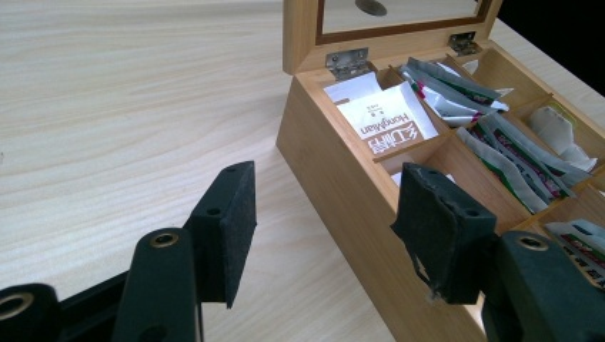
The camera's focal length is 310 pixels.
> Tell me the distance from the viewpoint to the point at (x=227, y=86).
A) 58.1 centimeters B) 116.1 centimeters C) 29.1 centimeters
C
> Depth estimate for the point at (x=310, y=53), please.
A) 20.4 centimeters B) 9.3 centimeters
A
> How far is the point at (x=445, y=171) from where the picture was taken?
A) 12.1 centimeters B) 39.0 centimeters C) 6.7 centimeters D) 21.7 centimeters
D
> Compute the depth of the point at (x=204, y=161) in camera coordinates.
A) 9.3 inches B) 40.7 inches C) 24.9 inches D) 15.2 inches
A
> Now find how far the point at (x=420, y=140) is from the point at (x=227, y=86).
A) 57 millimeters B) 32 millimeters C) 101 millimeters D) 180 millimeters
D
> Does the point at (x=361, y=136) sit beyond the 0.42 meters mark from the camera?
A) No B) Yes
A
